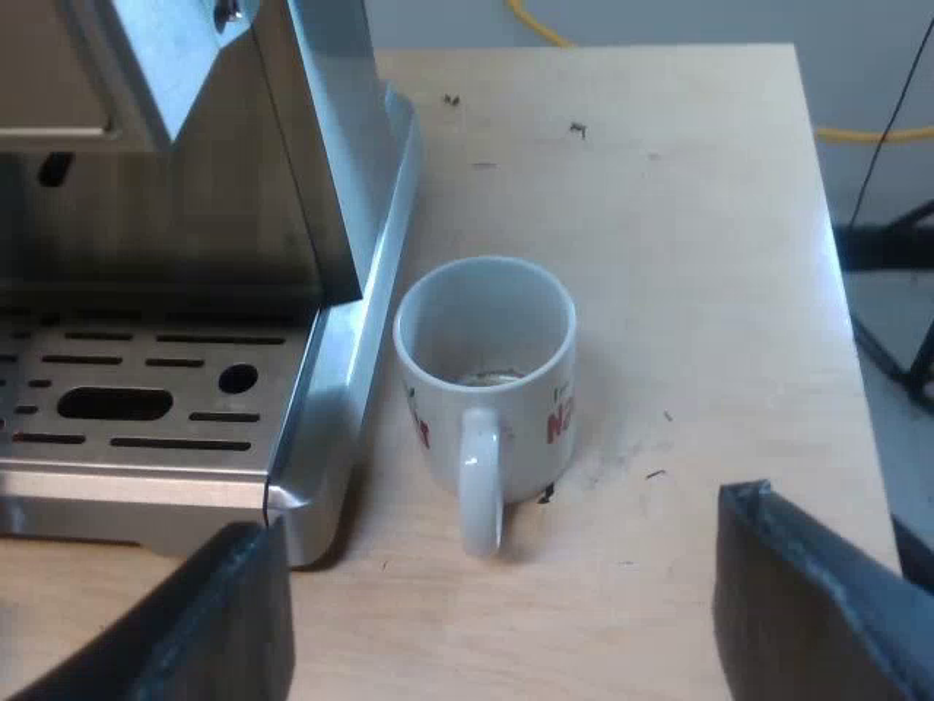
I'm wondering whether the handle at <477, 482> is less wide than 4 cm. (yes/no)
Yes
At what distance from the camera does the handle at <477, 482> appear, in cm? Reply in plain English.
In this image, the depth of the handle at <477, 482> is roughly 36.6 cm.
